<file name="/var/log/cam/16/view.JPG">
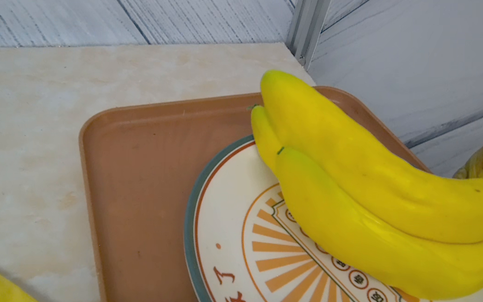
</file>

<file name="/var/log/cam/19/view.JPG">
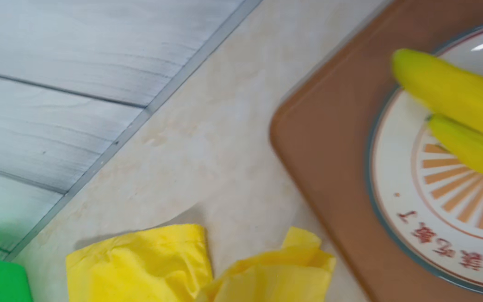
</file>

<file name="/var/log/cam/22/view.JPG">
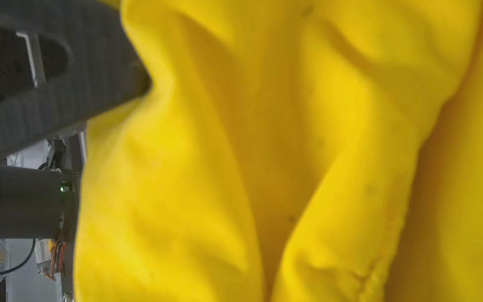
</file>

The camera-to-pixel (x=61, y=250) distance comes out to 28 cm.
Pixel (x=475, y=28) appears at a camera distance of 6 cm.
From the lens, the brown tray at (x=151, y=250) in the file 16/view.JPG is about 18 cm away.
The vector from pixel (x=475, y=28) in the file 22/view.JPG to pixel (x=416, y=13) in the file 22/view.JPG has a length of 1 cm.
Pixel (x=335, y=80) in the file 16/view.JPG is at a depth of 44 cm.
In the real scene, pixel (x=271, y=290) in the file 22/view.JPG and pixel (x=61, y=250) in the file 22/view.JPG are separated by 28 cm, point to point.
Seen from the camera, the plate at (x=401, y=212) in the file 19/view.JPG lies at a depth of 28 cm.
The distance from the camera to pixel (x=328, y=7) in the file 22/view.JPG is 6 cm.
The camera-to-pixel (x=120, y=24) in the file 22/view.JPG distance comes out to 6 cm.
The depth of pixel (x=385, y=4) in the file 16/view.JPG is 37 cm.
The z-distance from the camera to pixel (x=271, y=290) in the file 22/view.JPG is 7 cm.
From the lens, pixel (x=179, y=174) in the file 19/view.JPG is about 44 cm away.
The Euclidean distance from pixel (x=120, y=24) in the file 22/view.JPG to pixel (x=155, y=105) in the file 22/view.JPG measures 2 cm.
